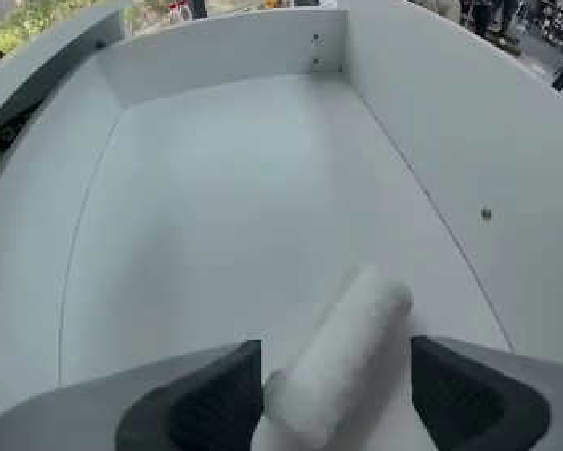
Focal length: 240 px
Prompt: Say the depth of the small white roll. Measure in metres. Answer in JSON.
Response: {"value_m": 0.101}

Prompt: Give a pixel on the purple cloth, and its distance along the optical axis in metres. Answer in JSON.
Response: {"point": null, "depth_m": null}

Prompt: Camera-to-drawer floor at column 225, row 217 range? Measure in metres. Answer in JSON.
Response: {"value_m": 0.171}

